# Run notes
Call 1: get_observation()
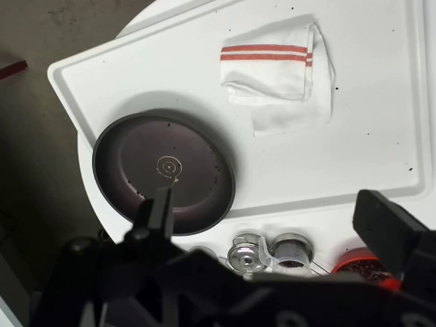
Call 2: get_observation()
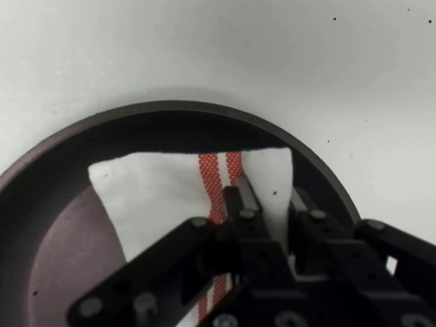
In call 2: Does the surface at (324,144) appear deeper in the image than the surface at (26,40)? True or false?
true
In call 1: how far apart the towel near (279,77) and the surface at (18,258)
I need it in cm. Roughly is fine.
233
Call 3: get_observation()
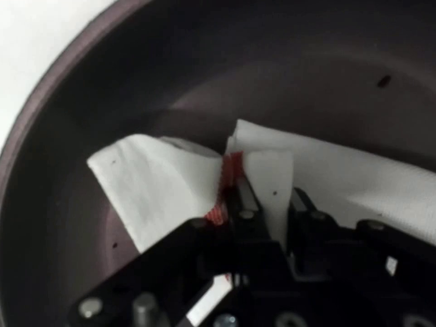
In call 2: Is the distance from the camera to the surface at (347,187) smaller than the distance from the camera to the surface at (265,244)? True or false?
false
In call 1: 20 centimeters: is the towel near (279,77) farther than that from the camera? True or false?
true
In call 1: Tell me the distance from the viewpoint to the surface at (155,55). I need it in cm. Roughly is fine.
62
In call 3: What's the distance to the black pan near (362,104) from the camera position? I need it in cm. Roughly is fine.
18
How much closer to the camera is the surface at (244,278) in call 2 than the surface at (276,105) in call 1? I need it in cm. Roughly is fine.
52
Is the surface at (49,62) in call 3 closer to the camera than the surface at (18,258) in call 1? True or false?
true
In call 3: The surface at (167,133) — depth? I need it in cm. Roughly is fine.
19
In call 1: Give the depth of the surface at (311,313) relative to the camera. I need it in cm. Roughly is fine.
8
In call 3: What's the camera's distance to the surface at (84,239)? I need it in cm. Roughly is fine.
20
